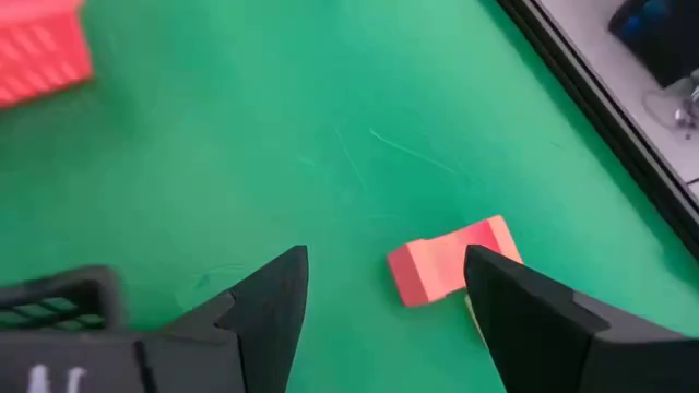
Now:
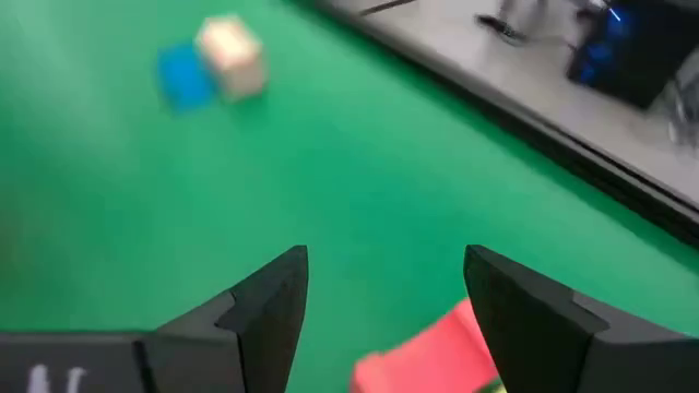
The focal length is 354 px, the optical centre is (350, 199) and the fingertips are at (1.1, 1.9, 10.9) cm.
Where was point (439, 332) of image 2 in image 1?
[473, 233]
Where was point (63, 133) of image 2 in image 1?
out of view
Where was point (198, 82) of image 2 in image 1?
out of view
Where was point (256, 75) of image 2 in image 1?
out of view
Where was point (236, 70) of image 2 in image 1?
out of view
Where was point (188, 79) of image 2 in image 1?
out of view
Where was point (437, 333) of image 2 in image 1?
[472, 233]
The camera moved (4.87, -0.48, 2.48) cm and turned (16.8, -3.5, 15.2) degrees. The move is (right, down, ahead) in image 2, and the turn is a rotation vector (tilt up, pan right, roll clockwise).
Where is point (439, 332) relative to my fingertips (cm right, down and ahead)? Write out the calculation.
Match in image 1: (473, 233)
Lens distortion: small
Corrected for the turn = (473, 233) rotated by (-16.8, 3.5, -15.2) degrees = (526, 304)
Disparity in x = 526 - 439 = 87 px
Pixels from centre = 526 - 350 = 176 px
Depth = (focal length * move right - pixels from centre * move ahead) / disparity = (354 * 4.87 - 176 * 2.48) / 87 = (1723.98 - 436.48) / 87 = 1287.5 / 87 = 14.8 cm
Right of the camera = (x - centre x) * depth / focal length = (439 - 350) * 14.8 / 354 = 3.7 cm
Down from the camera = (y - centre y) * depth / focal length = (332 - 199) * 14.8 / 354 = 5.6 cm
Offset = (right, down, depth) - fingertips = (3.7, 5.6, 14.8) - (1.1, 1.9, 10.9) = (2.6, 3.7, 3.9) cm
Between the fingers? no
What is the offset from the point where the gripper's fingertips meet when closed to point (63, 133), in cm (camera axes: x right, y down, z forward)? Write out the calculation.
Match in image 1: out of view, so can't triangulate
Depth ~ 23.4 cm
Right of the camera ~ -19.2 cm
Down from the camera ~ -4.4 cm
Offset = (right, down, depth) - fingertips = (-19.2, -4.4, 23.4) - (1.1, 1.9, 10.9) = (-20.3, -6.3, 12.5) cm
Between the fingers? no
